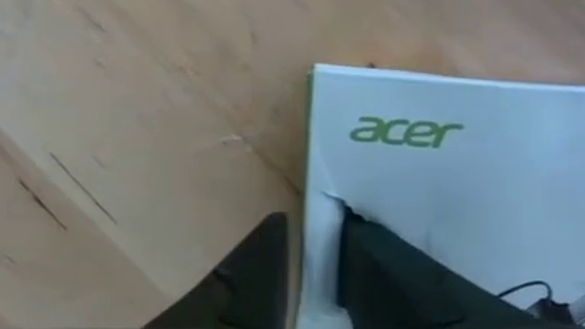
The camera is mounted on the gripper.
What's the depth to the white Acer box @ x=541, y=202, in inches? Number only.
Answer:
3.7
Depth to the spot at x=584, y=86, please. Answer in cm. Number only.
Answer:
8.4
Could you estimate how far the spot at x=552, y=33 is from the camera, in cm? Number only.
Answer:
8.3
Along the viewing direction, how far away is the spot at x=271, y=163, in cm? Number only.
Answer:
9.4
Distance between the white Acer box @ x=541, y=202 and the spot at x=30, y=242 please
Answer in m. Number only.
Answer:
0.111
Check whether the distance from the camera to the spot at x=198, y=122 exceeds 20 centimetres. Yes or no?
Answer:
no
